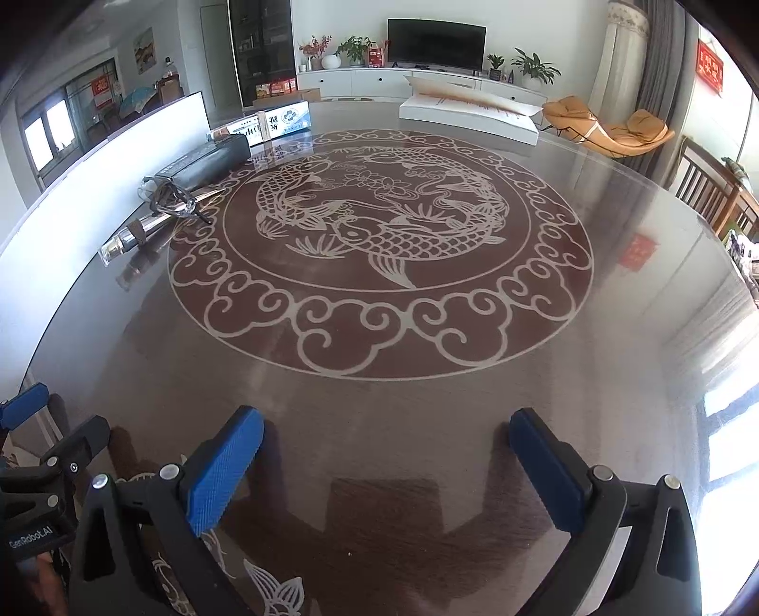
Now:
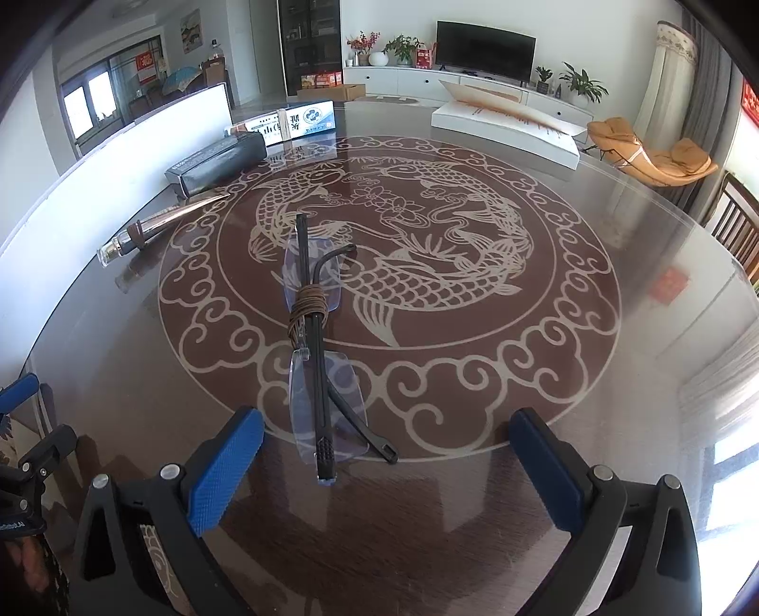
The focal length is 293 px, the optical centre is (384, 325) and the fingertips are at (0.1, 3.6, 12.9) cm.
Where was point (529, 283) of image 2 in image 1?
[511, 234]
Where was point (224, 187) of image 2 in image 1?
[217, 184]
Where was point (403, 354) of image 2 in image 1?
[421, 293]
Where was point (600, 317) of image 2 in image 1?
[575, 256]
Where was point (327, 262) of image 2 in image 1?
[336, 232]
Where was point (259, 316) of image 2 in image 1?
[283, 280]
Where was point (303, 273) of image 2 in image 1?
[316, 243]
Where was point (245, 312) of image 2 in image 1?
[268, 279]
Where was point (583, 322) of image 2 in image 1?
[562, 260]
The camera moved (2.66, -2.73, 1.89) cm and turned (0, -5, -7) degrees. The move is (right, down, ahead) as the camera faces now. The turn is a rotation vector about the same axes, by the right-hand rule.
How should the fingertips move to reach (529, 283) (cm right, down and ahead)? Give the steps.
In image 1: (511, 234)
Lens distortion: too large to triangulate
Depth ≈ 16.1 cm
Right of the camera ≈ 8.8 cm
Down from the camera ≈ -2.6 cm
From the fingertips = (right, down, depth) - fingertips = (8.8, -2.6, 16.1) - (0.1, 3.6, 12.9) = (8.7, -6.2, 3.2) cm
Would the fingertips close on that exact spot? no
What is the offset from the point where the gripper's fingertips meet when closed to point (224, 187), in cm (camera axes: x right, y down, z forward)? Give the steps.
In image 1: (217, 184)
Lens distortion: large, but it has little effect on this depth
Corrected for the turn = (217, 184) rotated by (0, 5, 7) degrees = (267, 173)
Shift in x = 267 - 224 = 43 px
Pixels from centre = 267 - 384 = -117 px
Depth = (focal length * move right - pixels from centre * move ahead) / shift = (293 * 2.66 - (-117) * 1.89) / 43 = (779.38 - (-221.13)) / 43 = 1000.51 / 43 = 23.3 cm
Right of the camera ≈ -15.7 cm
Down from the camera ≈ -13.6 cm
From the fingertips = (right, down, depth) - fingertips = (-15.7, -13.6, 23.3) - (0.1, 3.6, 12.9) = (-15.8, -17.2, 10.4) cm
Would the fingertips close on that exact spot? no
